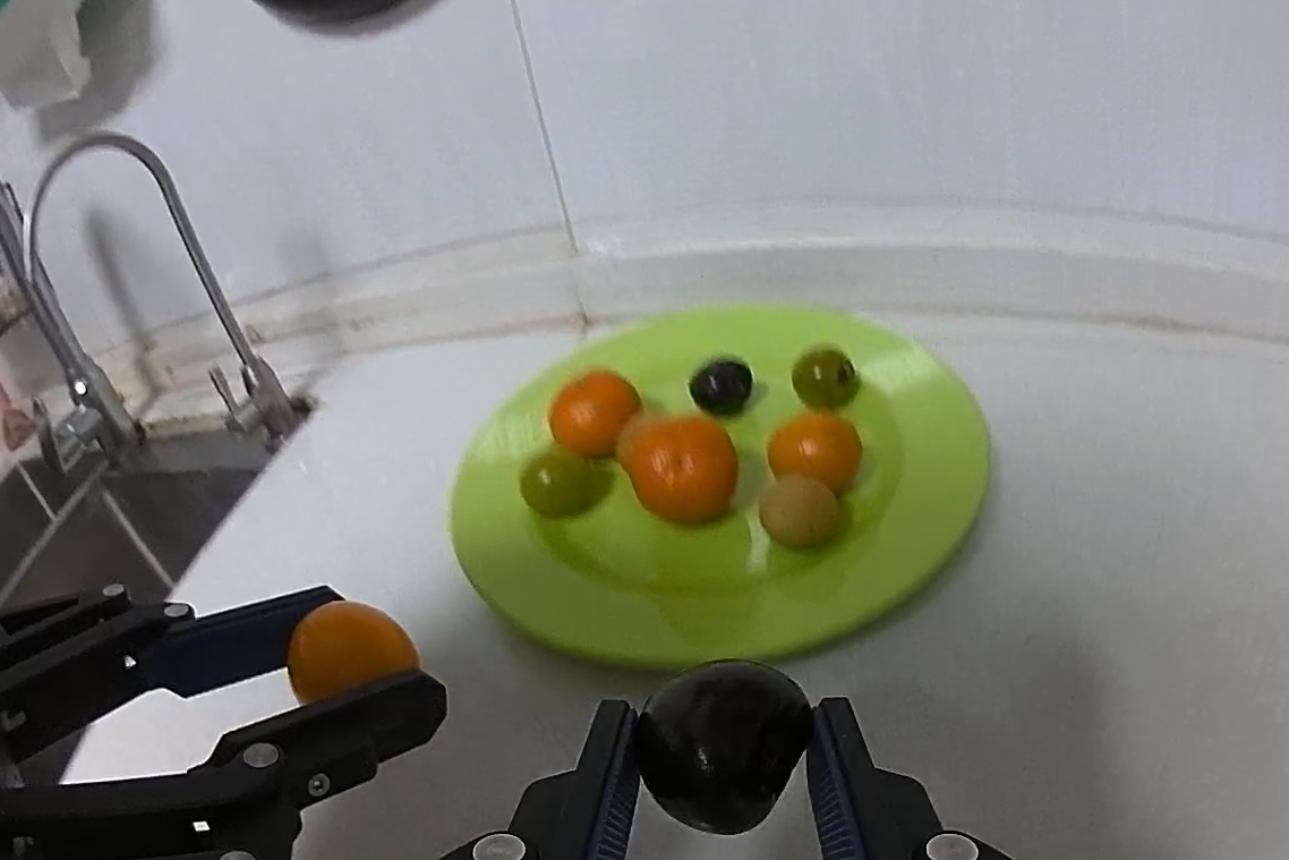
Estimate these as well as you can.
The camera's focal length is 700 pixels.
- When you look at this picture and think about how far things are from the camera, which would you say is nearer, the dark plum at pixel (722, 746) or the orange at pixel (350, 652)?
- The dark plum
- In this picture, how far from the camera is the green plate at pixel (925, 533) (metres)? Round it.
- 0.23 metres
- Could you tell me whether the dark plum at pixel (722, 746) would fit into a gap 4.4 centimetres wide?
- Yes
